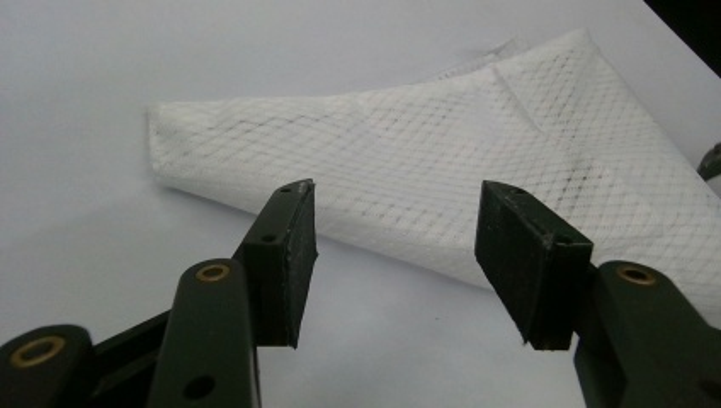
estimated 3D distance, the cloth located at (441, 170) to pixel (315, 48)	102 millimetres
